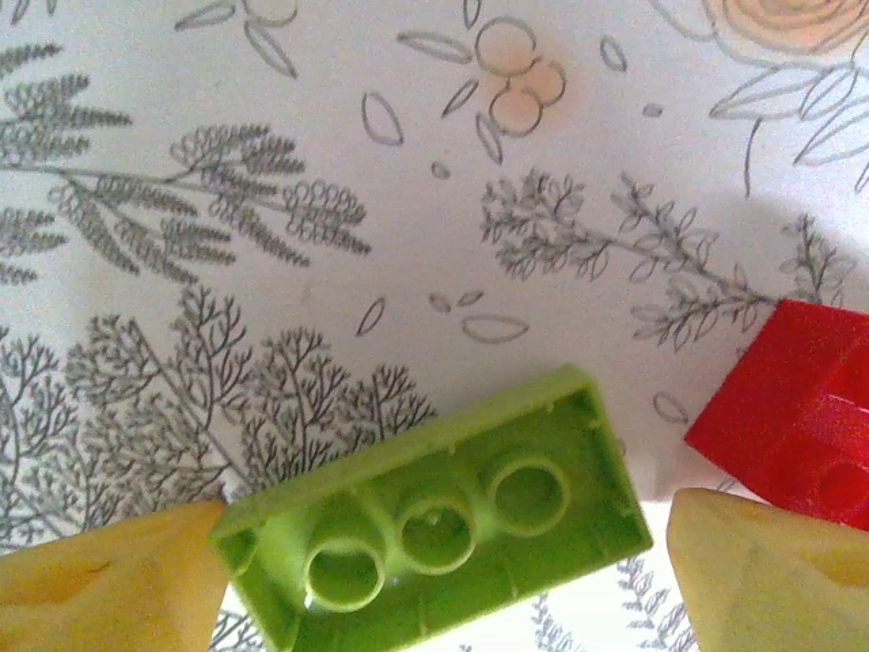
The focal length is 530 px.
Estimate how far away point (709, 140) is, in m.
0.088
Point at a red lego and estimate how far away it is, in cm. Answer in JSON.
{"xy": [782, 427], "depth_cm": 8.1}
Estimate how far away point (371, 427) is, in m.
0.093
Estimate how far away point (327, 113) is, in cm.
8.4
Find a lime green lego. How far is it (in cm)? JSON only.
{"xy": [503, 499], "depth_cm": 9.1}
